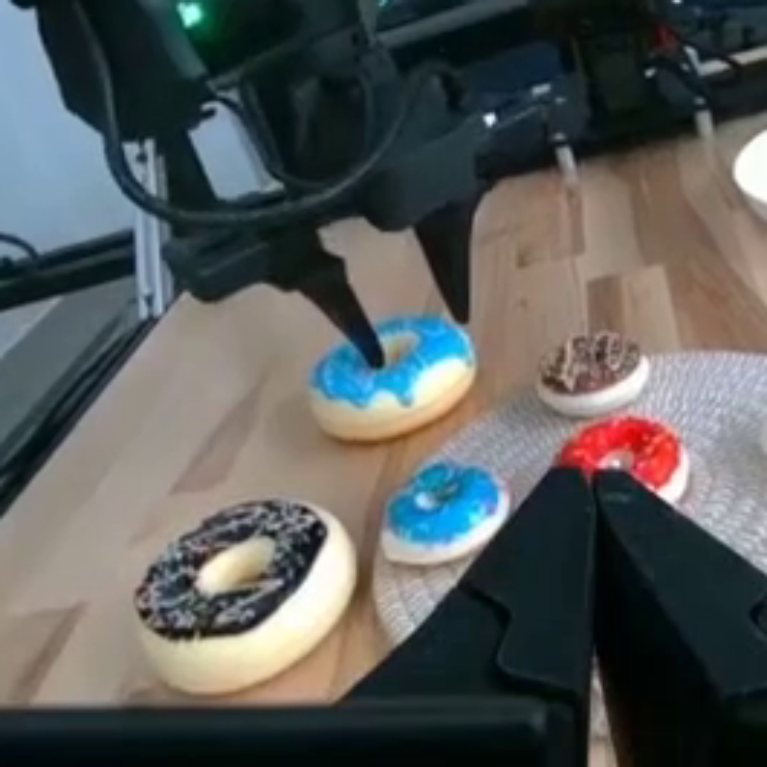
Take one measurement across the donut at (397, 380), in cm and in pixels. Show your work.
True size ~ 8.3 cm
Edge pixels: (317, 422), (468, 336)
Size in pixels = sqrt((468 - 317)**2 + (422 - 336)**2) = 174 px
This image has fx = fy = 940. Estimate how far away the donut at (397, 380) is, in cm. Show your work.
Distance = focal length * true size / size in pixels = 940 * 8.3 / 174 = 44.8 cm
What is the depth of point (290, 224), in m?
0.390
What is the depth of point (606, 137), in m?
0.717
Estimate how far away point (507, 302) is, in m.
0.539
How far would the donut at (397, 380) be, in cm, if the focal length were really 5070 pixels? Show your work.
Distance = focal length * true size / size in pixels = 5070 * 8.3 / 174 = 241.8 cm
